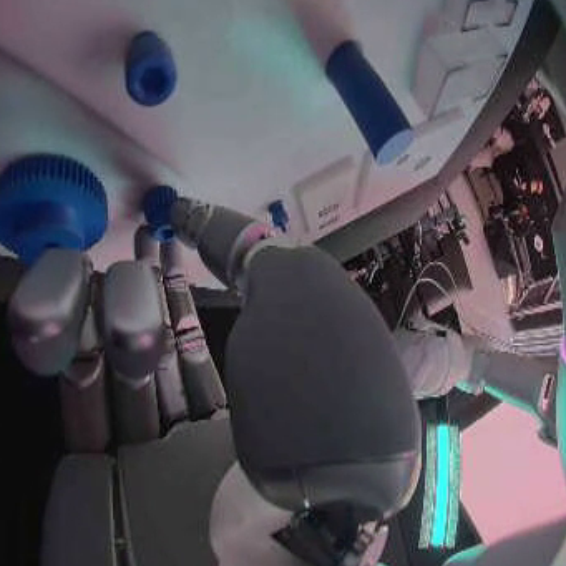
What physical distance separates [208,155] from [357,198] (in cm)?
19.0

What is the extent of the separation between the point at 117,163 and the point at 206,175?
5.2 centimetres

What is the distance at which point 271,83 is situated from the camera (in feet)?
0.273

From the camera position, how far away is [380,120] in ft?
0.218

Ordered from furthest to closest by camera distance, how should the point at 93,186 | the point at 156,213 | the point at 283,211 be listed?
the point at 283,211
the point at 156,213
the point at 93,186

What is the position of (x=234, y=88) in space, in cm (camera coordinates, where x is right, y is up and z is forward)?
(-1.7, 6.5, 7.9)

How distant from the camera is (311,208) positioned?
8.25 inches

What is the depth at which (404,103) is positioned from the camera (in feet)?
0.432

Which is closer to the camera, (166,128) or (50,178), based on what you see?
(50,178)

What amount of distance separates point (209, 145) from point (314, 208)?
0.128m

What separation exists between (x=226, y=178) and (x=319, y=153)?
0.068m

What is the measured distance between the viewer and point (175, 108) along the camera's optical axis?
0.073 m

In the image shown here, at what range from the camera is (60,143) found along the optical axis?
5.2 cm

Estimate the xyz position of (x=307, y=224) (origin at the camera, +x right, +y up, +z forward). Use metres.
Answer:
(0.029, 0.052, 0.249)

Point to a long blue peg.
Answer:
(367, 97)

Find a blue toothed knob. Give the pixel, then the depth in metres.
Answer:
[48, 203], 0.056 metres

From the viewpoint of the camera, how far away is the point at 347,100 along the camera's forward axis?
7.4 centimetres

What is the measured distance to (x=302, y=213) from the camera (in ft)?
0.733

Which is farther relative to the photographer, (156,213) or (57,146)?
(156,213)
